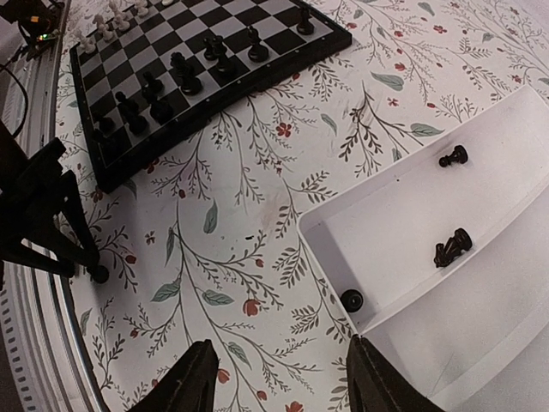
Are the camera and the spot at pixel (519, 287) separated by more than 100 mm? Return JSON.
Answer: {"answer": true}
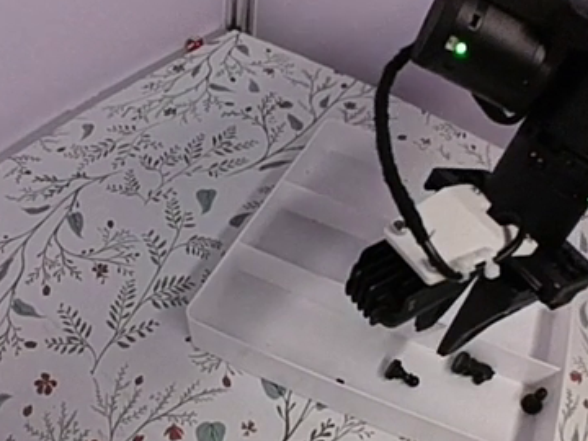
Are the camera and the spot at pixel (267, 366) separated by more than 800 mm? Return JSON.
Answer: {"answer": false}
